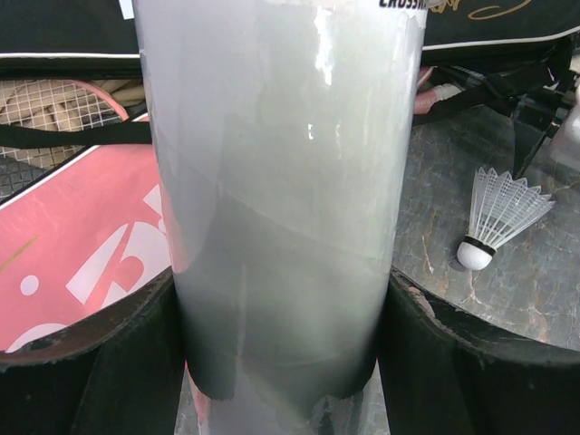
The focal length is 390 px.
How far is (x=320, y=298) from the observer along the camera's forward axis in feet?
0.301

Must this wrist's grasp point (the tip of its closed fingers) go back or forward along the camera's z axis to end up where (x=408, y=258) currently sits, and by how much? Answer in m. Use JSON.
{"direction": "forward", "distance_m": 0.191}

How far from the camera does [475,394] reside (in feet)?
0.208

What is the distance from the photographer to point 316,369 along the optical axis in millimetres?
102

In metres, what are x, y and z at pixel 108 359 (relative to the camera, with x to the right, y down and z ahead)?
(-0.033, 0.026, 0.071)

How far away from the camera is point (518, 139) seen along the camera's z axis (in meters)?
0.275

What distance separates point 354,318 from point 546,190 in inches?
13.34

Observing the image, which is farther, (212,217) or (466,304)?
(466,304)

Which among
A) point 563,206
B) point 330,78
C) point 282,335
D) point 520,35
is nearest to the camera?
point 330,78

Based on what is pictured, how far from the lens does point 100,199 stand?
1.023 ft

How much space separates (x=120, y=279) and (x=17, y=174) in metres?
0.134

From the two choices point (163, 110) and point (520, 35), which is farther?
point (520, 35)

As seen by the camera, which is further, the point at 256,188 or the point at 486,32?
the point at 486,32

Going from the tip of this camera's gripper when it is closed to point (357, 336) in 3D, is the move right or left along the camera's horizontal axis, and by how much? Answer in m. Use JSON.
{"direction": "right", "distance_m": 0.021}

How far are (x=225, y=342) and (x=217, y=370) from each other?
0.012 metres

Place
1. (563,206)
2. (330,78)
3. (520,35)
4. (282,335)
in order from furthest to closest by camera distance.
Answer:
1. (563,206)
2. (520,35)
3. (282,335)
4. (330,78)

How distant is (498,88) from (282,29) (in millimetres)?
314

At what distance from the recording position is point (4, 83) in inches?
12.97

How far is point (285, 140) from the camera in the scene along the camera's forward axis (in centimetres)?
7.4

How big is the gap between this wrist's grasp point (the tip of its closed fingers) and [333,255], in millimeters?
64

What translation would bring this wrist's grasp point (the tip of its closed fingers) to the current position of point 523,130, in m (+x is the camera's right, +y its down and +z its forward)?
(0.162, -0.078, 0.118)

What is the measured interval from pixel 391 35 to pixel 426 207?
0.299m

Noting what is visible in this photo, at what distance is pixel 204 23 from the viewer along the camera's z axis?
0.067m

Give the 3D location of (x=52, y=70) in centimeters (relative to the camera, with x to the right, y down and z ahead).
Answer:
(-19.0, -11.8, 31.0)

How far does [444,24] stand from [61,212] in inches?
14.00

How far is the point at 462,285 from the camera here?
1.096 ft

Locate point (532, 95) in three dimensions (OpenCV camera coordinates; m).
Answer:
(0.169, -0.085, 0.272)
